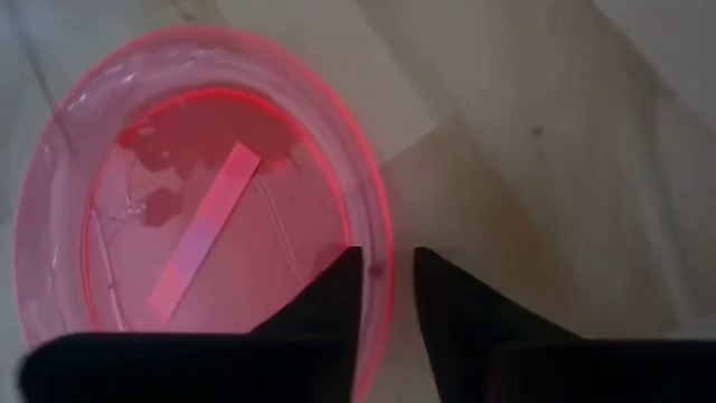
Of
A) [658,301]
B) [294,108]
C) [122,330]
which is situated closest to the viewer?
[658,301]

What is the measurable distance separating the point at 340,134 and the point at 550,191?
0.210 feet

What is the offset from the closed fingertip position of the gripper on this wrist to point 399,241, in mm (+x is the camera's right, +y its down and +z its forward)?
(2, -8, 1)

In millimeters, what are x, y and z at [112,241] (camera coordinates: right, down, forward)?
(-99, 14, 142)

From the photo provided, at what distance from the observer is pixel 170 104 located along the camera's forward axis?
0.13 meters

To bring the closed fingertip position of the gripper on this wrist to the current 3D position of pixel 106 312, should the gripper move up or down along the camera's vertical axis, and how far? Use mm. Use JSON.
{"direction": "down", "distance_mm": 24}

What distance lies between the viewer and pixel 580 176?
0.10 meters

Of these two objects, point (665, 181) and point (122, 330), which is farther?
point (122, 330)

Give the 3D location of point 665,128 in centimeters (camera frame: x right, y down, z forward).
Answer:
(7.8, -2.0, 9.2)

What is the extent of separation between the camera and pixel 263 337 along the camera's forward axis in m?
0.04

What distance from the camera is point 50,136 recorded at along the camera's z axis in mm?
154

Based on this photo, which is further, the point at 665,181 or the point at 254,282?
the point at 254,282

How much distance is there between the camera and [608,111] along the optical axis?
96mm

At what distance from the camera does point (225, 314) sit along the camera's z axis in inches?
5.06

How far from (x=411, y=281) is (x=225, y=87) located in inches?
3.61

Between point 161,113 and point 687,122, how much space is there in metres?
0.16

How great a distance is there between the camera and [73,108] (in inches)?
5.83

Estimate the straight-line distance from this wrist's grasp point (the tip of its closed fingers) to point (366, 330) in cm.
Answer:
2.1

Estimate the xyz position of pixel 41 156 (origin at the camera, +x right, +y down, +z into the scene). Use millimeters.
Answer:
(-139, -21, 156)

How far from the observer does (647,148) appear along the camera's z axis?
9.3cm

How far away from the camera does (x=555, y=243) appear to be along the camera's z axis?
0.10 meters

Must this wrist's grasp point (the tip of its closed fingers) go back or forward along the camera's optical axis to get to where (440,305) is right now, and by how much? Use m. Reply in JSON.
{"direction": "back", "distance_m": 0.027}

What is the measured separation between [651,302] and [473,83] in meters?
0.07

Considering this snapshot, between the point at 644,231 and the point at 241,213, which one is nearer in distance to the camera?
the point at 644,231

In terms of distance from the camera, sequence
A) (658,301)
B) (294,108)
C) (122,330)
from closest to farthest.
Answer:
(658,301), (294,108), (122,330)

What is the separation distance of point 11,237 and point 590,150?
0.23m

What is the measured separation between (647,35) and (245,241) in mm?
132
